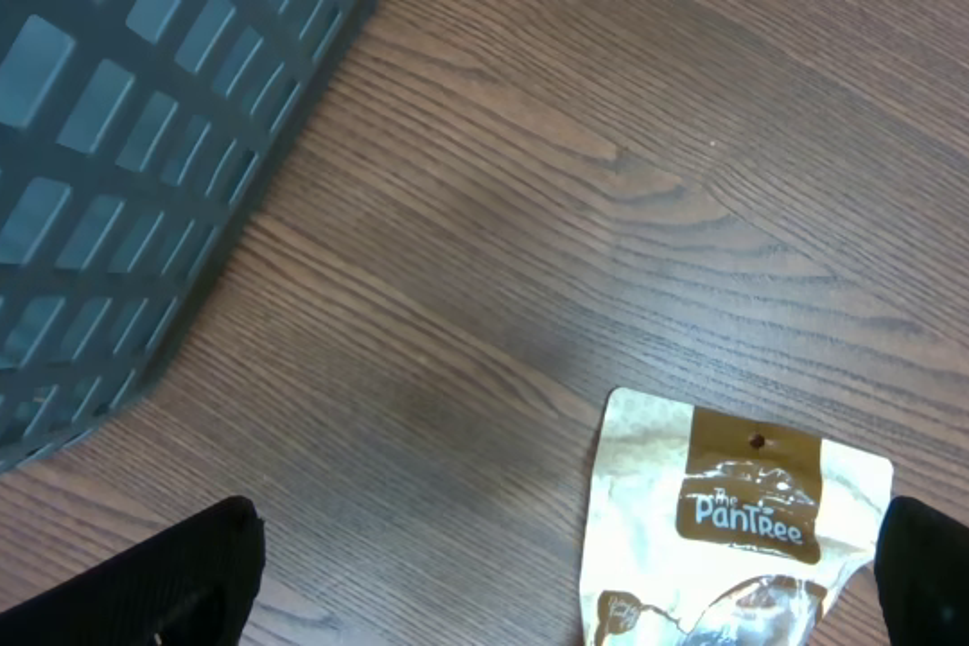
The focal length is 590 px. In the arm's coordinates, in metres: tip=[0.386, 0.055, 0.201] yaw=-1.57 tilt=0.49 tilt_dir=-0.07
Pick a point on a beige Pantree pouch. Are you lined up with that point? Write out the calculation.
Beige Pantree pouch: pixel (740, 505)
Spot straight below the gripper: (539, 402)
Gap right in the picture ≈ 0.097 m
Gap up in the picture ≈ -0.046 m
Picture right, in the arm's axes = (cos(yaw), sin(yaw)) = (cos(-1.57), sin(-1.57)) = (0.001, -1.000)
Picture up, in the arm's axes = (-sin(yaw), cos(yaw)) = (1.000, 0.001)
Move = gap right × picture right + gap up × picture up = 0.097 × (0.001, -1.000) + (-0.046) × (1.000, 0.001) = (-0.046, -0.097) m
Goal = tip + move = (0.386, 0.055) + (-0.046, -0.097) = (0.340, -0.042) m
Distance to move = √((-0.046)² + (-0.097)²) = 0.107 m
Lined up (within 0.02 m)? 0.107 ≥ 0.02, so no
